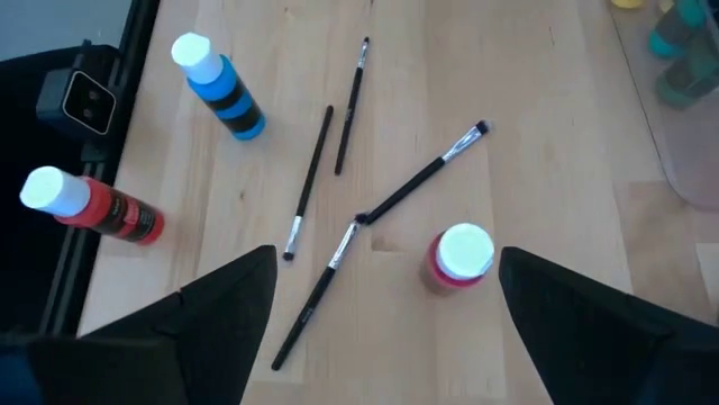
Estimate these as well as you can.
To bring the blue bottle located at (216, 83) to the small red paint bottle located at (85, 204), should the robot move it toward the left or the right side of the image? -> left
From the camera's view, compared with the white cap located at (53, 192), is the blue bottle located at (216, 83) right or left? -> right
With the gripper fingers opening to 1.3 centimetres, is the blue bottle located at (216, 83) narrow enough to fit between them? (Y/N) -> N.
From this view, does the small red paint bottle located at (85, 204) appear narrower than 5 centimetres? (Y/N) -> Y.
